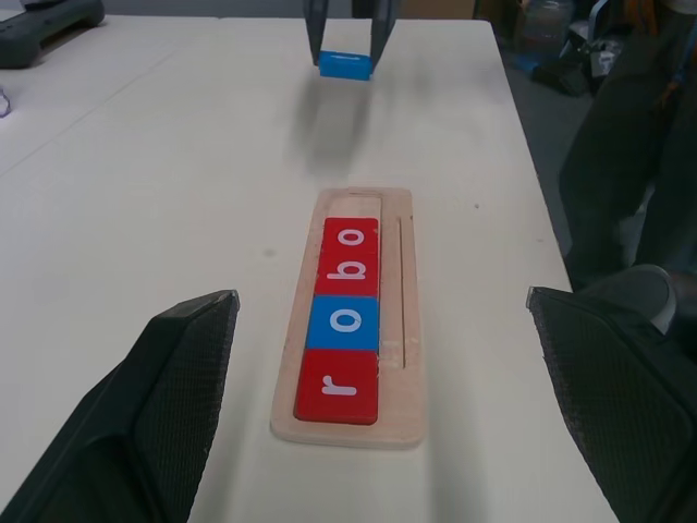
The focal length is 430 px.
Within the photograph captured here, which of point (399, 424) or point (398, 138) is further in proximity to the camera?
point (398, 138)

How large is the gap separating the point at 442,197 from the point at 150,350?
246 mm

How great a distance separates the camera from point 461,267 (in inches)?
9.39

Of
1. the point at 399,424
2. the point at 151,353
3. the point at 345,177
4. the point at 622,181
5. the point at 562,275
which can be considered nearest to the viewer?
the point at 151,353

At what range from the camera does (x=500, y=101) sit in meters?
0.403

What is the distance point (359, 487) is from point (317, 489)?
0.051ft

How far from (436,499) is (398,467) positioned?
1.7 centimetres

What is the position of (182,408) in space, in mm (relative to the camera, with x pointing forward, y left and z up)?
(70, 27, -24)

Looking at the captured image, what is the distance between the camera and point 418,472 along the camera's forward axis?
0.158m

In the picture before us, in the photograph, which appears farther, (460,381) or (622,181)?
(622,181)

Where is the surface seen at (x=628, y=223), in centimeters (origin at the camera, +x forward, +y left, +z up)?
(91.5, -60.2, 8.8)

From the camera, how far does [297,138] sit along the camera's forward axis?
1.163 ft

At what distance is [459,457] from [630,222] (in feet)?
3.120

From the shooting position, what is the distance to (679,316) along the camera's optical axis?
32.9 cm

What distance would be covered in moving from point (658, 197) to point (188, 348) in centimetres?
100.2

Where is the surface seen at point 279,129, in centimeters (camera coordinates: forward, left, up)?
(36.8, 6.0, 11.6)

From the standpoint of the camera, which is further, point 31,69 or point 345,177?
point 31,69

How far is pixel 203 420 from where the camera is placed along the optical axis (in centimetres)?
7.9

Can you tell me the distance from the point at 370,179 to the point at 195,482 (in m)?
0.255

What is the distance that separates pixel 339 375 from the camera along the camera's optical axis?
0.173 metres

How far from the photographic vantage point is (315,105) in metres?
0.399

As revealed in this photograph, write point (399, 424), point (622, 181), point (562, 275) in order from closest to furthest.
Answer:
point (399, 424)
point (562, 275)
point (622, 181)

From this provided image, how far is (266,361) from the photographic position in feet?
0.642
